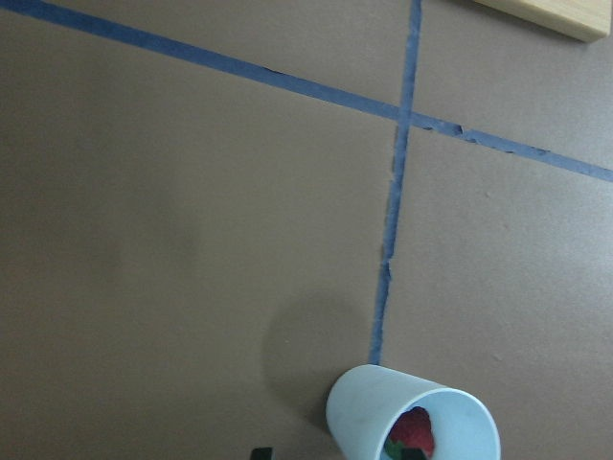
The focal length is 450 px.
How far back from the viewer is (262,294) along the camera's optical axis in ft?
0.908

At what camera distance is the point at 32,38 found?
0.234 metres

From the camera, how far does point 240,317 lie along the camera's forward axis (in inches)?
10.71

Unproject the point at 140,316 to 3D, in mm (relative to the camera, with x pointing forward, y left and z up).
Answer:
(252, 94, -48)

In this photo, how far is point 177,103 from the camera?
260mm

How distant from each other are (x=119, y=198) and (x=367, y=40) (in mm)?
191

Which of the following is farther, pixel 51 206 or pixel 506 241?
pixel 506 241

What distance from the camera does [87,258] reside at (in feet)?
0.798

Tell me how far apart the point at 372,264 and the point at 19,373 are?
0.214m

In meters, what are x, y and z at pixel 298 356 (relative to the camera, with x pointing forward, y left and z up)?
(0.285, 0.005, -0.079)

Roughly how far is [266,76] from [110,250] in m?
0.140

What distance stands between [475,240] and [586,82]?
17.6 cm

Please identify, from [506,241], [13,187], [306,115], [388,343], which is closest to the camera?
[13,187]

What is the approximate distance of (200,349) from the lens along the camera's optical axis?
0.264 m

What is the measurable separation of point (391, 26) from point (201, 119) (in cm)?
14.9

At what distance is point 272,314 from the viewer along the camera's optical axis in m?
0.279

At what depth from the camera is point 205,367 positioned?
265mm

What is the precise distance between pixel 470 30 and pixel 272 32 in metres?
0.155

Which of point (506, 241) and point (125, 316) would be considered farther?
point (506, 241)

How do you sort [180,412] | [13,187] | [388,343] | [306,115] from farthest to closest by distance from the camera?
[388,343] > [306,115] > [180,412] > [13,187]

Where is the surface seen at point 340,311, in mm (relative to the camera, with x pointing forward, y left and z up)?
(295, -22, -53)

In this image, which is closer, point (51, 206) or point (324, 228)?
point (51, 206)

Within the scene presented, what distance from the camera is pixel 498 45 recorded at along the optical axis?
0.341m
